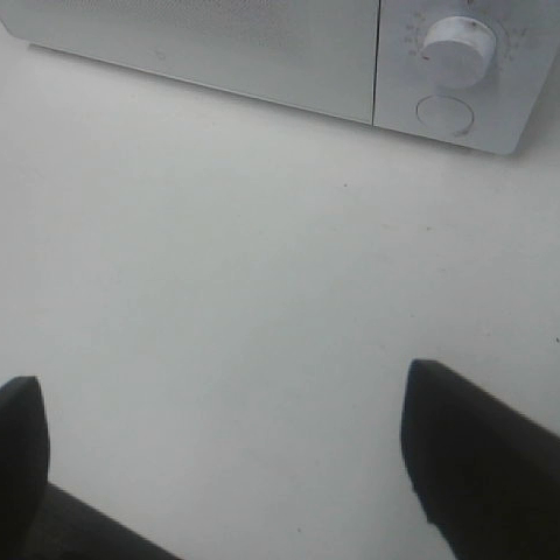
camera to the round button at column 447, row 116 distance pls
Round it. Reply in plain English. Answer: The round button at column 447, row 116 lies at roughly 37 cm from the camera.
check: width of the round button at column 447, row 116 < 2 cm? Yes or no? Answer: No
